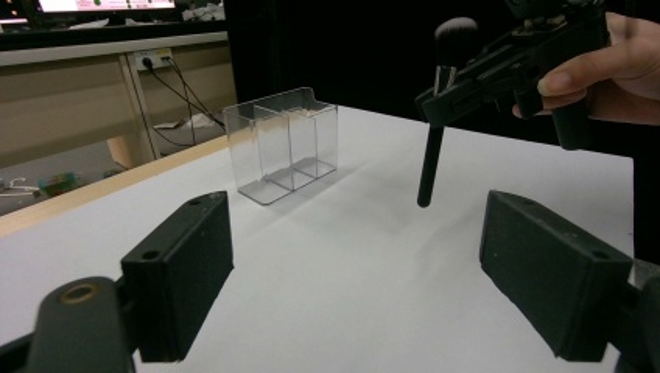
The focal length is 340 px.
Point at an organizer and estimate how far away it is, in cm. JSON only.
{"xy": [282, 125], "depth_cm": 35.6}
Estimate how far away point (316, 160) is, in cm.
41.6
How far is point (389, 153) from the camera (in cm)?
50.4
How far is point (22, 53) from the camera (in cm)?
123.4
